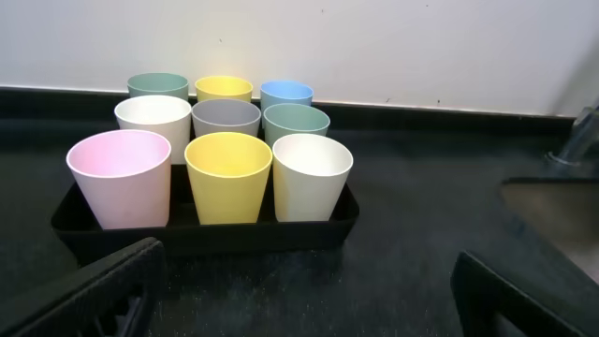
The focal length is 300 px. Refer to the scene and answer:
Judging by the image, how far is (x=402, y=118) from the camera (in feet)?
1.748

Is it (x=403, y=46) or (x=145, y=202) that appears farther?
(x=403, y=46)

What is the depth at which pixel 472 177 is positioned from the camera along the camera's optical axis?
0.451 m

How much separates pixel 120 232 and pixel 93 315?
0.645 feet

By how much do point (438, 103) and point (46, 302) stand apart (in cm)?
59.4

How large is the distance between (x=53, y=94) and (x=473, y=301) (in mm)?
536

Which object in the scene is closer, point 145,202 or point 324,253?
point 145,202

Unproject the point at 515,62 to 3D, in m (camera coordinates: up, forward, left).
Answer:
(0.187, 0.525, -0.389)

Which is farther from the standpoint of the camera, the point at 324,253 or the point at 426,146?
the point at 426,146

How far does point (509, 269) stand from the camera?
12.04 inches

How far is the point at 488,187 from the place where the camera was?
433 millimetres

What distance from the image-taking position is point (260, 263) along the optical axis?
27.5 cm

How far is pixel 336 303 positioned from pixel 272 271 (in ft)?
0.198

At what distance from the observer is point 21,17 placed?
38.1 centimetres

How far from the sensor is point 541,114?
599 mm

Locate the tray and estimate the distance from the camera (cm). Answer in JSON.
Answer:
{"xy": [207, 232], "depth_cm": 25.7}

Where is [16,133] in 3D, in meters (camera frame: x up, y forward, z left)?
(0.048, 0.401, 0.369)

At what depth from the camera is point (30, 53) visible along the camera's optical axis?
0.404 metres
